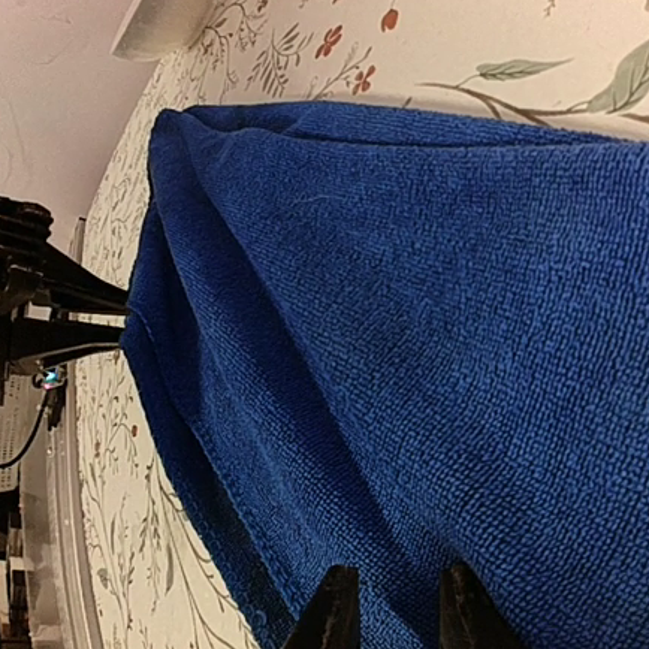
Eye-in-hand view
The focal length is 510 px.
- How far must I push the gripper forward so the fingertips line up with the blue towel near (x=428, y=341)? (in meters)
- About 0.033 m.
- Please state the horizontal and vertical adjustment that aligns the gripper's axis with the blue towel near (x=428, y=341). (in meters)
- Right 0.006 m / up 0.038 m.
